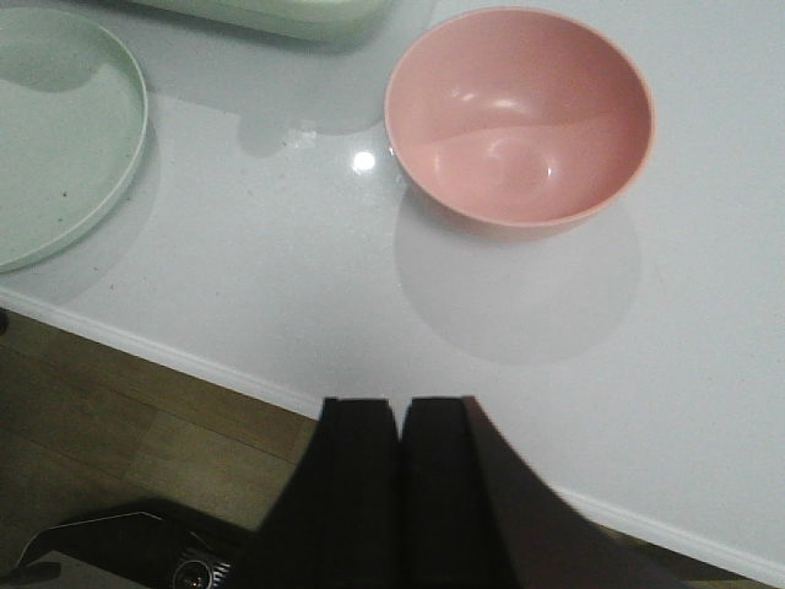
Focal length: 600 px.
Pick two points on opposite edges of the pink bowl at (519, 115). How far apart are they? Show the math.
Real size ≈ 13.6 cm
Edges: (391, 75), (645, 160)
Apparent size = √((645 − 391)² + (160 − 75)²) = 268 px
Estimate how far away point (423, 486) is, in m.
0.100
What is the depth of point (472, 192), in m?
0.345
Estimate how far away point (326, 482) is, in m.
0.099
